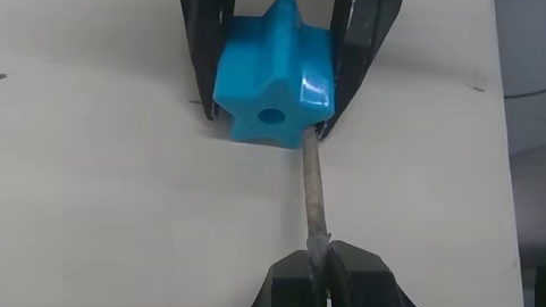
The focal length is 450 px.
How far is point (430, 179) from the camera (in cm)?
14.0
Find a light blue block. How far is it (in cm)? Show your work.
Pixel: (274, 83)
Edge pixels: (274, 2), (274, 140)
Apparent size = 140 - 2 = 138 px
Real size ≈ 3.7 cm
Depth = focal length * real size / apparent size = 450 * 3.7 / 138 = 12.1 cm
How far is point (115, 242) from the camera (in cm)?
11.8
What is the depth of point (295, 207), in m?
0.13
